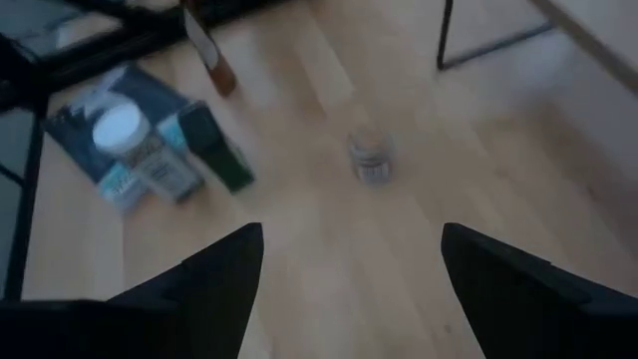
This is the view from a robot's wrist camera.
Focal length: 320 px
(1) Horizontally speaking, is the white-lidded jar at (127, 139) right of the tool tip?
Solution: Nope.
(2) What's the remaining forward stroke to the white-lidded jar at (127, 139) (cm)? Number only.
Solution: 17.0
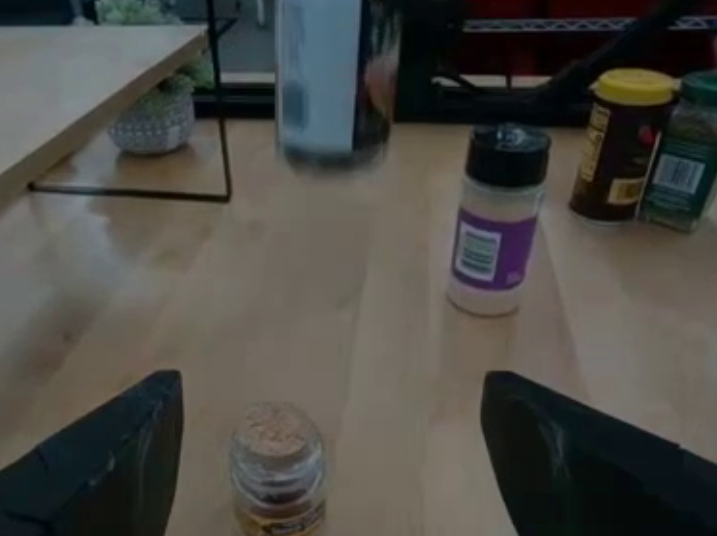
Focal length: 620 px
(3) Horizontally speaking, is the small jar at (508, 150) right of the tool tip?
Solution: Yep.
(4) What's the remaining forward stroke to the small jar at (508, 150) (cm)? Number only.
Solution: 24.2
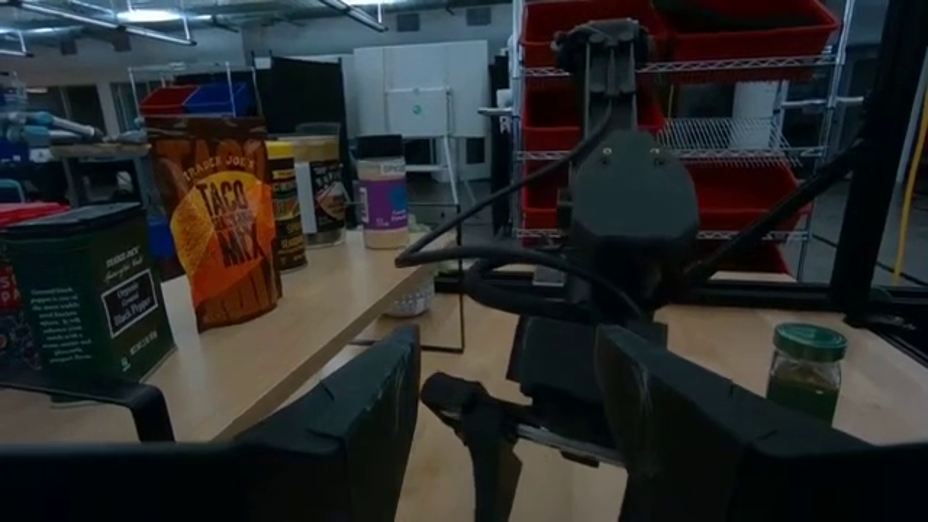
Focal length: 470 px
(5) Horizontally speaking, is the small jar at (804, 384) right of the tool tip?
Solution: Yep.
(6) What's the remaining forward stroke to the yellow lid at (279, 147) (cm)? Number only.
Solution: 29.1
